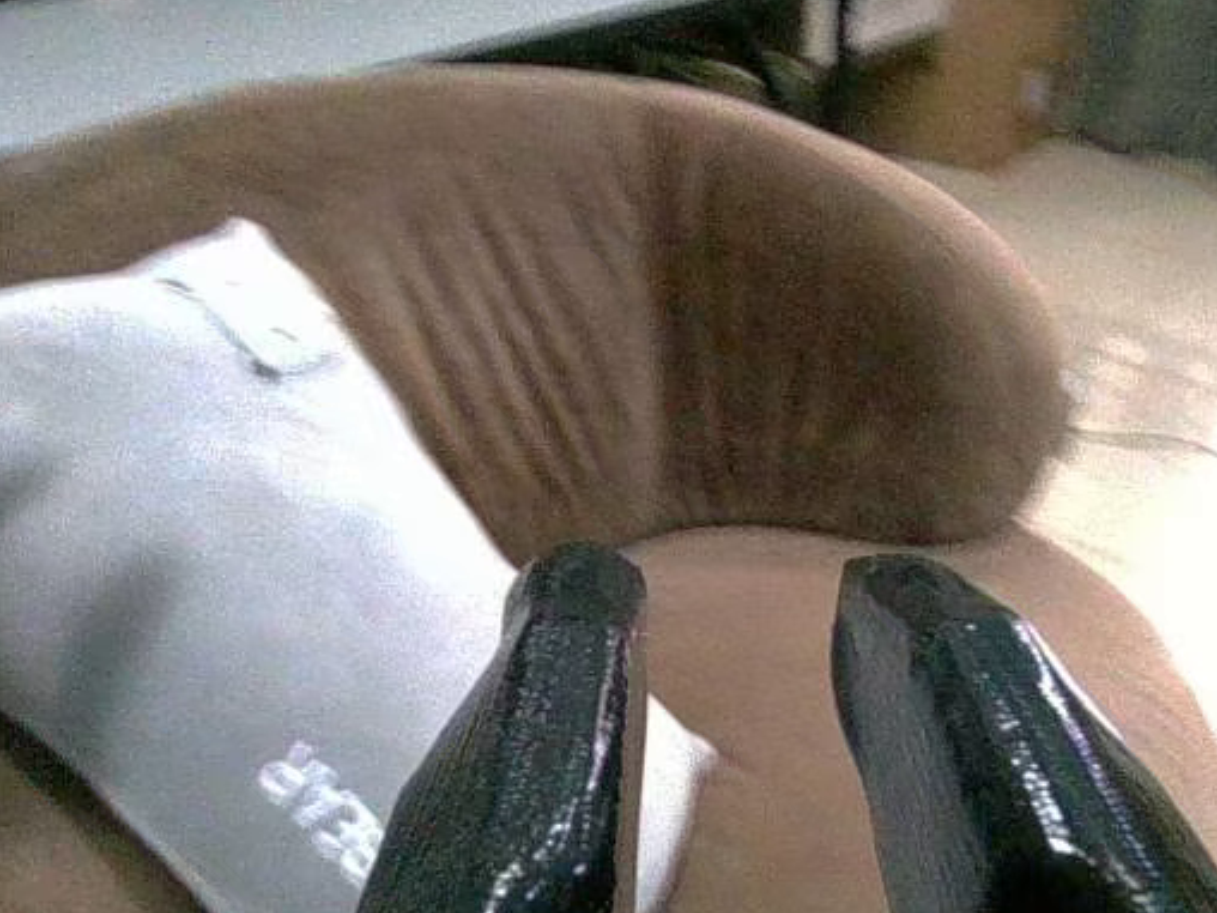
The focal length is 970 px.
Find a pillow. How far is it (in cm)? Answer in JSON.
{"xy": [116, 545], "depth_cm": 38.4}
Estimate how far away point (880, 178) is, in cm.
73.7
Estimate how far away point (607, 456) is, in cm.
74.9
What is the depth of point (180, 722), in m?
0.387
